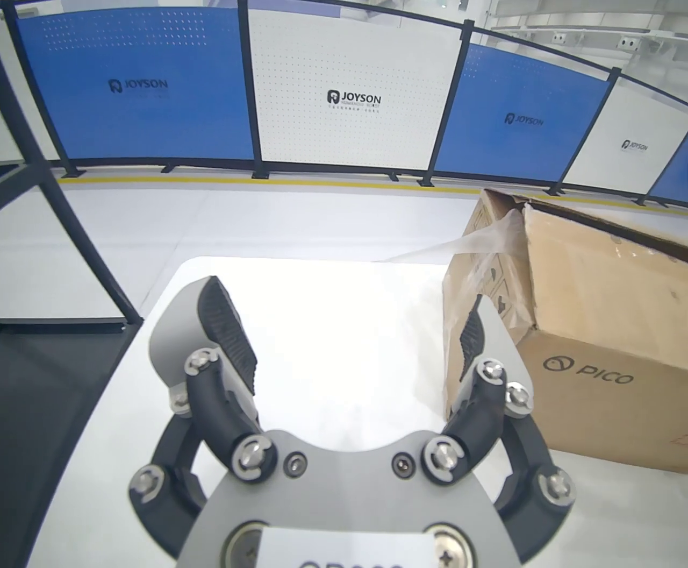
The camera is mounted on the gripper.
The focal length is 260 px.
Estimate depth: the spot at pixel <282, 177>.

About 7.2 feet.

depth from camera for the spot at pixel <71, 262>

Its depth is about 4.0 feet.

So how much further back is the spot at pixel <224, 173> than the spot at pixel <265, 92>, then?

Depth difference is 1.2 feet.

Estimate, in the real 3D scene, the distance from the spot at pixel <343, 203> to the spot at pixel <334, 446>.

About 6.3 feet apart.

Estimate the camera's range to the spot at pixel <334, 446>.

I'd estimate 0.8 feet.

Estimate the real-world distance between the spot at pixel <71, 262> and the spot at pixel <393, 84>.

Looks like 7.6 feet.

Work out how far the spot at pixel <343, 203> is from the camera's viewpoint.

Depth: 6.5 feet.

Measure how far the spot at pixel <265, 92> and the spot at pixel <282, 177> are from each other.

2.0 feet

